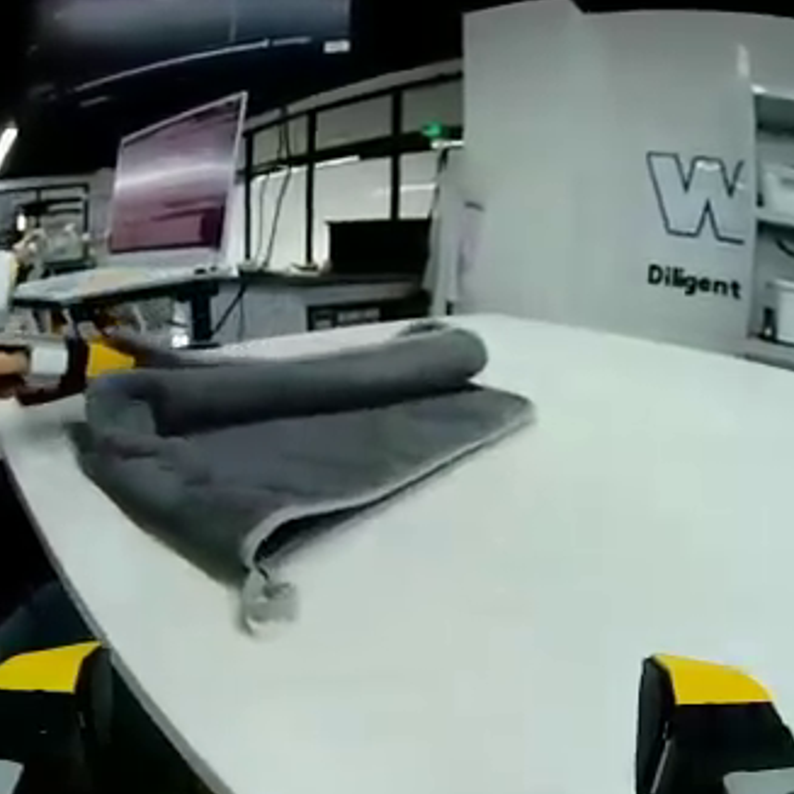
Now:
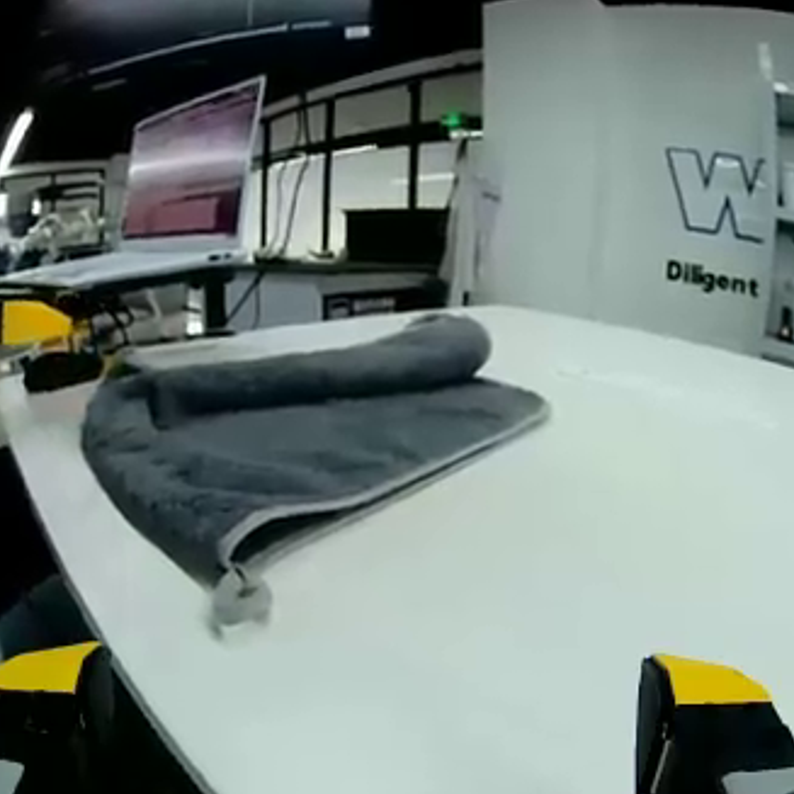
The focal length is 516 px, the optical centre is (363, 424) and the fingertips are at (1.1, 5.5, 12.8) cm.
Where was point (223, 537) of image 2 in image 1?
[244, 538]
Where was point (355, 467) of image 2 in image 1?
[362, 469]
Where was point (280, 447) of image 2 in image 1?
[287, 451]
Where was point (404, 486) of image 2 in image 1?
[407, 486]
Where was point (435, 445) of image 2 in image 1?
[434, 447]
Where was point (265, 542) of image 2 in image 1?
[282, 542]
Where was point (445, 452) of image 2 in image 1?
[443, 453]
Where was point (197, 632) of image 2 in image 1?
[225, 630]
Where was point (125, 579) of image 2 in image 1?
[141, 581]
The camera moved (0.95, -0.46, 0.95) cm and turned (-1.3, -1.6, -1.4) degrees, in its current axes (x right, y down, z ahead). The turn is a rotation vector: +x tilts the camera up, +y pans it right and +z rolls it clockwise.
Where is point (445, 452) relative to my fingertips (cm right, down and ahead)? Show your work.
Match in image 1: (443, 453)
Lens distortion: small
Without the rotation = (443, 453) rotated by (1.3, 1.6, 1.4) degrees = (457, 444)
Disparity in x = 457 - 445 = 12 px
Pixels from centre = 457 - 363 = 94 px
Depth = (focal length * move right - pixels from centre * move ahead) / disparity = (516 * 0.95 - 94 * 0.95) / 12 = (490.2 - 89.3) / 12 = 400.9 / 12 = 33.4 cm
Right of the camera = (x - centre x) * depth / focal length = (445 - 363) * 33.4 / 516 = 5.3 cm
Down from the camera = (y - centre y) * depth / focal length = (452 - 424) * 33.4 / 516 = 1.8 cm
From the fingertips = (right, down, depth) - fingertips = (5.3, 1.8, 33.4) - (1.1, 5.5, 12.8) = (4.2, -3.7, 20.6) cm
Between the fingers? no
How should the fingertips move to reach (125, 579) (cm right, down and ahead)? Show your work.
Match in image 1: (141, 581)
Lens distortion: too large to triangulate
Depth: about 21.4 cm
Right of the camera: about -11.1 cm
Down from the camera: about 7.2 cm
From the fingertips = (right, down, depth) - fingertips = (-11.1, 7.2, 21.4) - (1.1, 5.5, 12.8) = (-12.2, 1.7, 8.6) cm
Between the fingers? no
